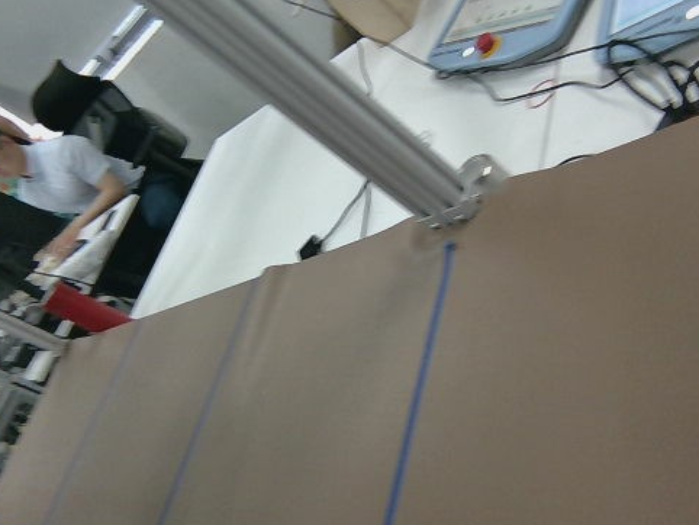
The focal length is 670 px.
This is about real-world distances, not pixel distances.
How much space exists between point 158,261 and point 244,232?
1.080ft

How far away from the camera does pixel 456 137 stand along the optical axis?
0.872m

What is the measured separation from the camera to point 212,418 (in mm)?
776

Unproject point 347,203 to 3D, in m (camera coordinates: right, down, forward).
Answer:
(-0.003, -0.089, 1.016)

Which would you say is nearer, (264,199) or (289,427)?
(289,427)

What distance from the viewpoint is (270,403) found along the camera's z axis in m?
0.709

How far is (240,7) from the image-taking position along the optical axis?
499 millimetres

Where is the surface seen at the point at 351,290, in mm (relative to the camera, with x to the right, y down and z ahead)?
(2, 30, 705)

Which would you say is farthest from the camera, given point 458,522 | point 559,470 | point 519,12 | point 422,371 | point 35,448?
point 35,448

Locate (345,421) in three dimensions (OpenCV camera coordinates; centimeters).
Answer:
(-0.3, 14.4, 61.1)

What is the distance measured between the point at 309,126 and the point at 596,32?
1.315 feet

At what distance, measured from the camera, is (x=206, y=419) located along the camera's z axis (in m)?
0.782

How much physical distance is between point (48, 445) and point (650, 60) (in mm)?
1016

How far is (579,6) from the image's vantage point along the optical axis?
0.794m

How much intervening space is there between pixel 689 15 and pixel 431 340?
41.4 cm

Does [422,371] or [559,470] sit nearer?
[559,470]

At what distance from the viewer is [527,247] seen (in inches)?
21.91

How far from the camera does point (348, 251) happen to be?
0.748 metres

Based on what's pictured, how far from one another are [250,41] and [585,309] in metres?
0.323

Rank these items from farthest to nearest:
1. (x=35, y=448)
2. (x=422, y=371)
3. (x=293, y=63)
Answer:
(x=35, y=448) → (x=422, y=371) → (x=293, y=63)

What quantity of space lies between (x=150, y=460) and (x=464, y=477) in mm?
482

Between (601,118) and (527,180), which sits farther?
(601,118)

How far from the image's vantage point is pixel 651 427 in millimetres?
408
